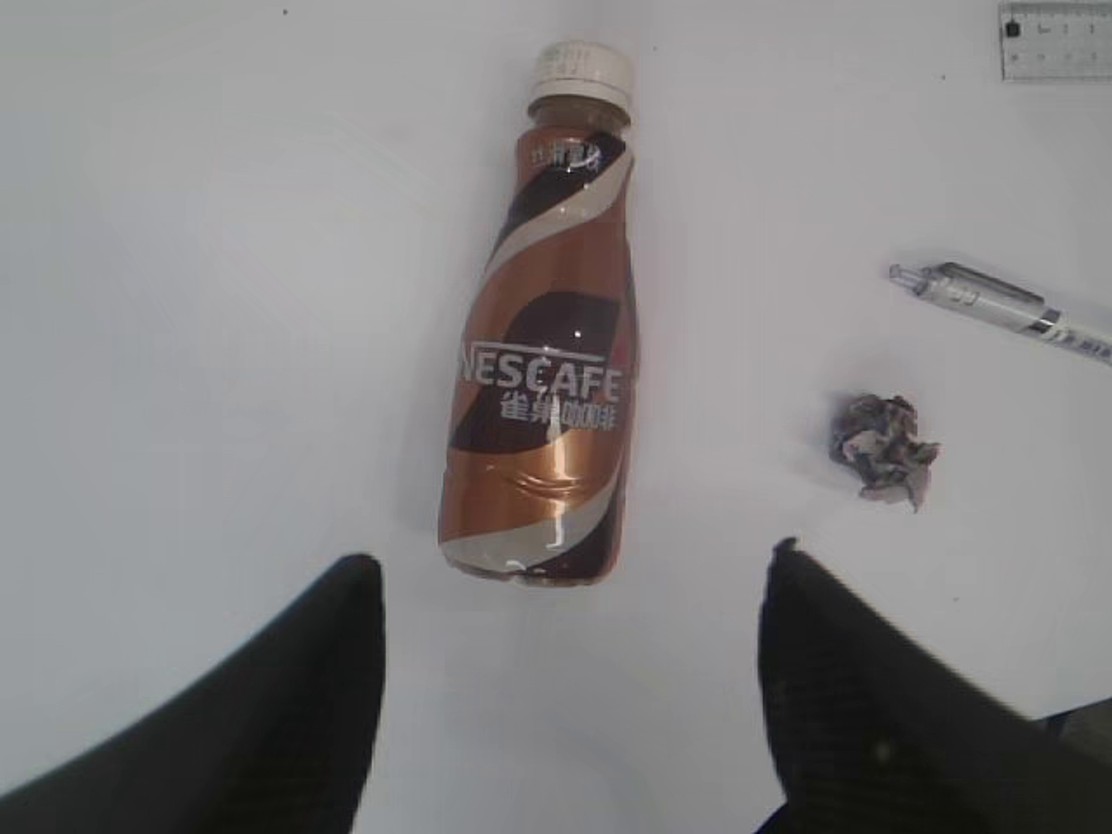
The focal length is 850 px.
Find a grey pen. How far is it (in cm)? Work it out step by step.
Pixel: (956, 287)
Opposite edges: (997, 324), (1011, 285)
Apparent span = √((1011 - 997)² + (324 - 285)²) = 41 px
Actual span ≈ 1.5 cm
Distance from the camera = focal length · actual span / apparent span = 850 · 1.5 / 41 = 31.1 cm
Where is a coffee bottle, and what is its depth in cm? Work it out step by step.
Pixel: (542, 412)
Opposite edges: (523, 580), (583, 42)
Apparent span = √((583 - 523)² + (580 - 42)²) = 541 px
Actual span ≈ 16.3 cm
Distance from the camera = focal length · actual span / apparent span = 850 · 16.3 / 541 = 25.6 cm
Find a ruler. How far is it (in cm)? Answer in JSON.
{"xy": [1052, 42], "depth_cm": 32.0}
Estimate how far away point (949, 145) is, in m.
0.32
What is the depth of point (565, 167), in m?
0.26
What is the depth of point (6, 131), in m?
0.28
